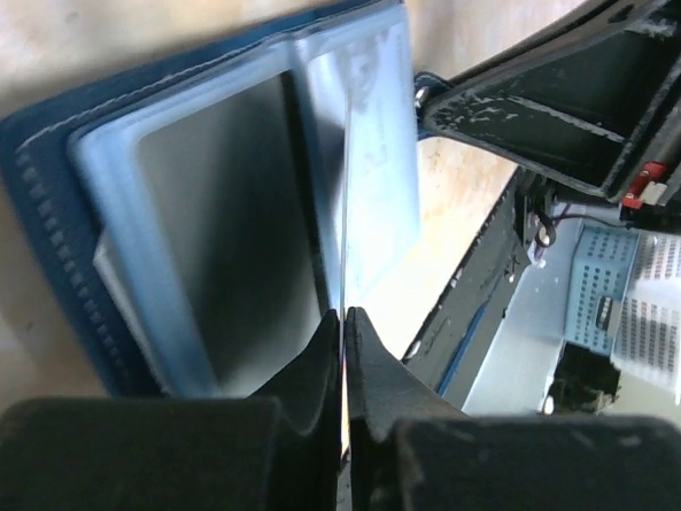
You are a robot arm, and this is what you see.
Would the spot at column 55, row 357 be farther from the viewpoint than the spot at column 443, row 389? Write 1 for yes and 0 for no.
0
ok so the spot at column 507, row 265 and the spot at column 278, row 103, which one is further away from the camera in this shot
Answer in a sentence.
In terms of distance to the camera, between the spot at column 507, row 265 and the spot at column 278, row 103 the larger belongs to the spot at column 507, row 265.
I want to know how far the spot at column 219, row 29 is from the camera. Answer in a sentence.
The depth of the spot at column 219, row 29 is 12.0 cm.
Which object lies further away from the lens, the spot at column 275, row 229 or the spot at column 476, row 4? Answer in a sentence.
Comparing the spot at column 476, row 4 and the spot at column 275, row 229, the more distant object is the spot at column 476, row 4.
